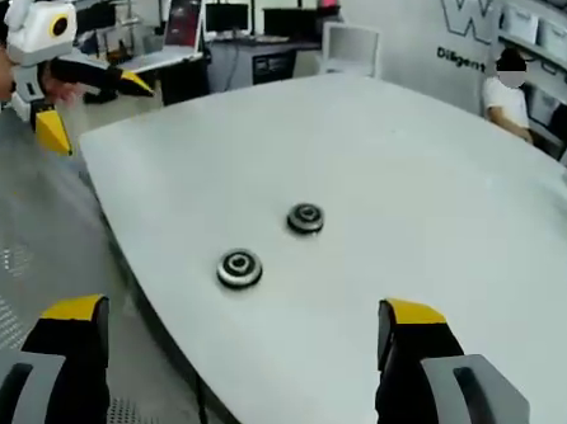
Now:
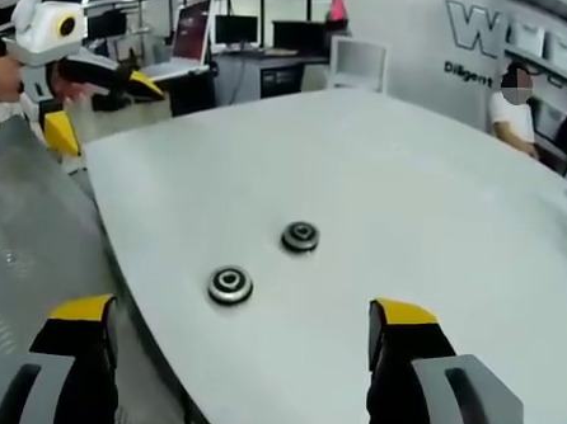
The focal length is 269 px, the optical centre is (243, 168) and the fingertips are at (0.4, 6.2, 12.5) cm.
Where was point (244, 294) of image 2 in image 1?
[254, 277]
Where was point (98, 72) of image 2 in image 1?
[89, 71]
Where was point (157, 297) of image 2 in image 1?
[164, 285]
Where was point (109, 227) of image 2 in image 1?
[112, 218]
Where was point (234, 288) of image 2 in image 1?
[244, 272]
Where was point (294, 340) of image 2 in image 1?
[306, 323]
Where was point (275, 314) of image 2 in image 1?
[285, 297]
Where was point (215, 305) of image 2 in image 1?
[225, 289]
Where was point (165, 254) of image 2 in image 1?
[170, 241]
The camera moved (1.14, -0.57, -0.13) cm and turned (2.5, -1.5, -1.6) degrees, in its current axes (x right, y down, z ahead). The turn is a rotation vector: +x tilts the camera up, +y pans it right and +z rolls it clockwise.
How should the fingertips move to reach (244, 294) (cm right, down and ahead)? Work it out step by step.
Match in image 1: (254, 277)
Lens distortion: small
Corrected for the turn = (254, 277) rotated by (-2.5, 1.5, 1.6) degrees = (258, 291)
Shift in x = 258 - 244 = 14 px
Pixels from centre = 258 - 243 = 15 px
Depth = (focal length * move right - pixels from centre * move ahead) / shift = (269 * 1.14 - 15 * (-0.13)) / 14 = (306.66 - (-1.95)) / 14 = 308.61 / 14 = 22.0 cm
Right of the camera ~ 0.1 cm
Down from the camera ~ 11.1 cm
Offset = (right, down, depth) - fingertips = (0.1, 11.1, 22.0) - (0.4, 6.2, 12.5) = (-0.3, 4.9, 9.5) cm
Would closing now pinch that exact spot? no
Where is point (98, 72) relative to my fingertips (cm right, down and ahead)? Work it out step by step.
Match in image 1: (89, 71)
Lens distortion: too large to triangulate
Depth ~ 25.5 cm
Right of the camera ~ -16.1 cm
Down from the camera ~ -10.7 cm
Offset = (right, down, depth) - fingertips = (-16.1, -10.7, 25.5) - (0.4, 6.2, 12.5) = (-16.5, -16.9, 13.0) cm
Would closing now pinch that exact spot? no
